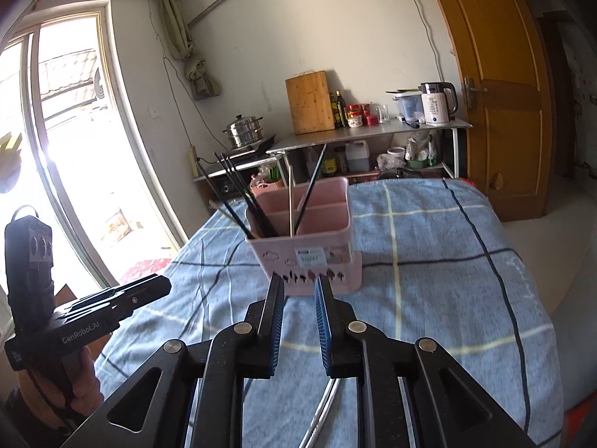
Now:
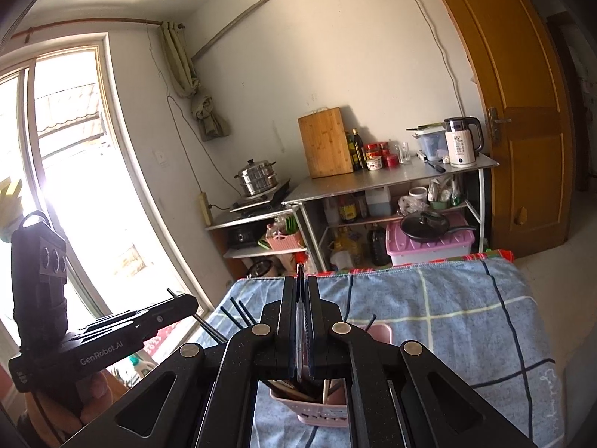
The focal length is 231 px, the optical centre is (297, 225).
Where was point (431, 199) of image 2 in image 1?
[408, 158]
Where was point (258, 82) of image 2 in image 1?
[250, 46]
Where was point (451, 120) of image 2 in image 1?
[426, 84]
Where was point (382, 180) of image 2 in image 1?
[361, 133]
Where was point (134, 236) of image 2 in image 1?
[121, 200]
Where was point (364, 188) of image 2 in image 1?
[344, 139]
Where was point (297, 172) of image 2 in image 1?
[282, 129]
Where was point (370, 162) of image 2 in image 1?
[351, 120]
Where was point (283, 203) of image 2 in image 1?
[267, 153]
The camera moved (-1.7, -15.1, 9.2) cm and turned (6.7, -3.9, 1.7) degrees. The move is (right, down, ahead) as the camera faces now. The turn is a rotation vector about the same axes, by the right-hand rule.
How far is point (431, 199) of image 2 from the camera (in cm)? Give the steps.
In image 1: (408, 158)
Lens distortion: too large to triangulate
Depth by eye: about 127.8 cm
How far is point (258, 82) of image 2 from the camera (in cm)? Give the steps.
In image 1: (250, 46)
Lens distortion: too large to triangulate
Depth by eye: about 143.7 cm
